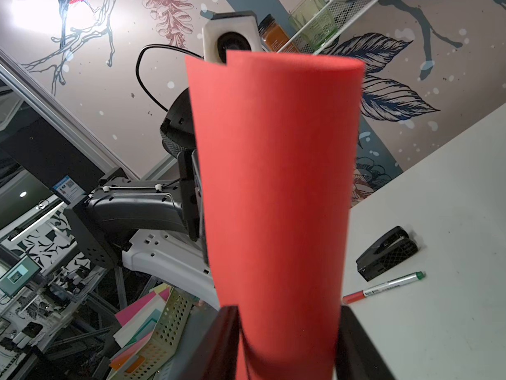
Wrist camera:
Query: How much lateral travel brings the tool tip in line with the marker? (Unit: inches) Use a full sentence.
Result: The lateral move that lines the hand up with the marker is 4.8 inches to the right.
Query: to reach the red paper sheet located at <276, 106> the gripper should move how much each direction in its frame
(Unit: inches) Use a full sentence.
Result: From the current fingertip position, the red paper sheet located at <276, 106> is reached by moving 0.1 inches to the left, 2.8 inches up and 0.3 inches back.
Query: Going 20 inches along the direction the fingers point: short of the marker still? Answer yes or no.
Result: No.
